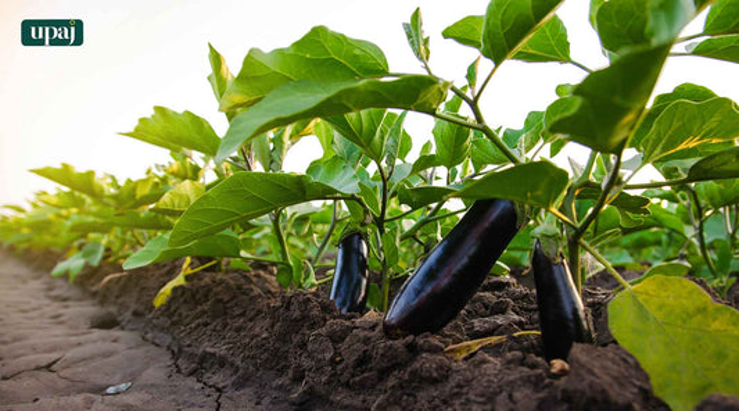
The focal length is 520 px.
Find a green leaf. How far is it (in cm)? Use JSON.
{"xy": [330, 103], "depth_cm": 39.3}
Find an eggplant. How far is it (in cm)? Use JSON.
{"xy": [452, 270], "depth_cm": 48.1}
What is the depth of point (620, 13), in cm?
39.2
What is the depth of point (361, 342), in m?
0.533
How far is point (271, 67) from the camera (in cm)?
43.9
